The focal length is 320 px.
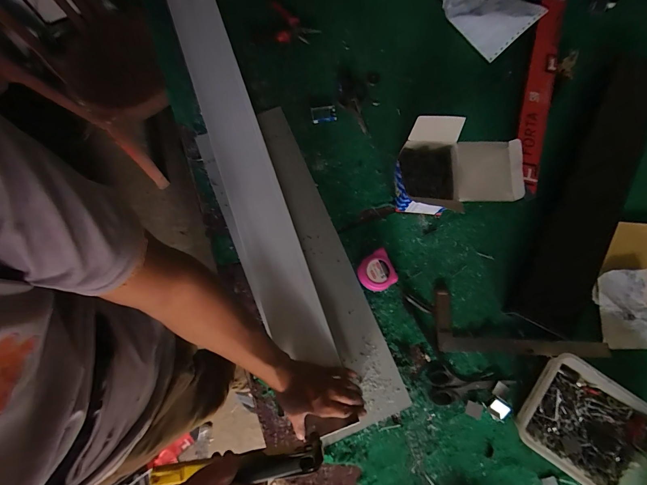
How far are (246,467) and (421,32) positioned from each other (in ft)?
2.999

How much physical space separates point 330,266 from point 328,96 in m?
0.378

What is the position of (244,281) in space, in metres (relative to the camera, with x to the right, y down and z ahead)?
(-0.159, 0.078, 0.637)

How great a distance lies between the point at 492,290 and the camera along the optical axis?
61.4cm

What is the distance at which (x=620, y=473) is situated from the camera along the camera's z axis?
0.534m

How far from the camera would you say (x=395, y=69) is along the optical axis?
72.0 centimetres

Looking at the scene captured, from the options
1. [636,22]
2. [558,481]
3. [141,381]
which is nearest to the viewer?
[141,381]

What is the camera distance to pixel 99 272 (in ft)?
0.772

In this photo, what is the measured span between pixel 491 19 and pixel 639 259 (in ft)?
1.900

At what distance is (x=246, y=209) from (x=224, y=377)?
1.662 ft

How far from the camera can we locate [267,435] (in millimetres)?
573

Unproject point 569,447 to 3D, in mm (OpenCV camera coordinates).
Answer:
(412, 343, 531)

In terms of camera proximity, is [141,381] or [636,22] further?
[636,22]

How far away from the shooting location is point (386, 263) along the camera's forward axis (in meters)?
0.603

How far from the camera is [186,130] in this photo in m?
0.683

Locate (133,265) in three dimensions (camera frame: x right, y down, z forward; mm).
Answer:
(-154, 19, 256)

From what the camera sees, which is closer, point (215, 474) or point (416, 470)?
point (215, 474)

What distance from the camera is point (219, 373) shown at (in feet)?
2.697

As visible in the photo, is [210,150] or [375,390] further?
[210,150]

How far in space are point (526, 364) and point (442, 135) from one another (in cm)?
44.7

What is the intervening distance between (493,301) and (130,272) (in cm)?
60.3

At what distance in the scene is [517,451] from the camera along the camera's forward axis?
556 mm

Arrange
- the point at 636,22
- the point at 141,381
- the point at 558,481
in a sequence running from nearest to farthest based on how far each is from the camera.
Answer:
the point at 141,381, the point at 558,481, the point at 636,22
